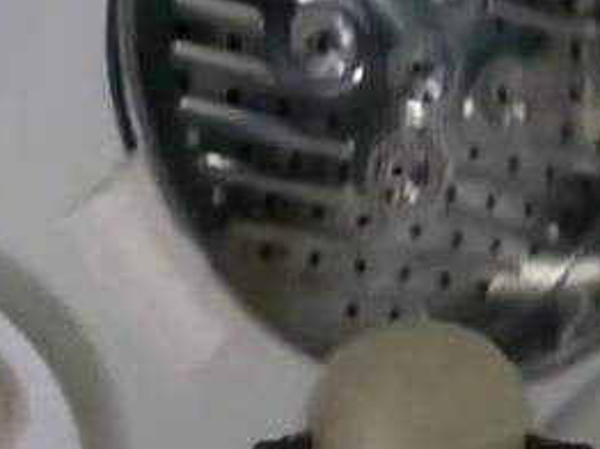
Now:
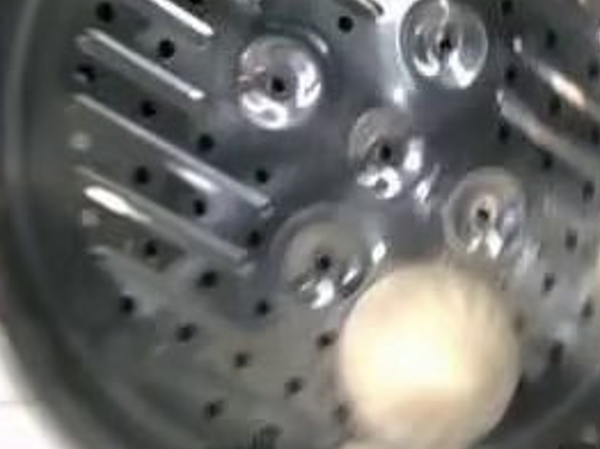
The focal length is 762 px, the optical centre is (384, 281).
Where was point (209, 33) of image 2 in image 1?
[260, 20]
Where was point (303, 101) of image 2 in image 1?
[345, 51]
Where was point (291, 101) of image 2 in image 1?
[336, 54]
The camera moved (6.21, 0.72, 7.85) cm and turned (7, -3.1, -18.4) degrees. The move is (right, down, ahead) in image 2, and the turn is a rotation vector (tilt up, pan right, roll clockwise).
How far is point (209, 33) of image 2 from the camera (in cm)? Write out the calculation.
In image 1: (260, 20)
Lens distortion: small
Without the rotation = (260, 20) rotated by (-7, 3.1, 18.4) degrees = (375, 102)
Disparity in x = 375 − 209 = 166 px
Pixels from centre = 375 − 384 = -9 px
Depth = (focal length × move right − pixels from centre × move ahead) ÷ disparity = (762 × 6.21 − (-9) × 7.85) ÷ 166 = (4732.02 − (-70.65)) ÷ 166 = 4802.67 ÷ 166 = 28.9 cm
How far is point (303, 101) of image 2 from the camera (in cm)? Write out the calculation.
In image 1: (345, 51)
Lens distortion: small
Without the rotation = (345, 51) rotated by (-7, 3.1, 18.4) degrees = (444, 154)
Disparity in x = 444 − 303 = 141 px
Pixels from centre = 444 − 384 = 60 px
Depth = (focal length × move right − pixels from centre × move ahead) ÷ disparity = (762 × 6.21 − 60 × 7.85) ÷ 141 = (4732.02 − 471) ÷ 141 = 4261.02 ÷ 141 = 30.2 cm
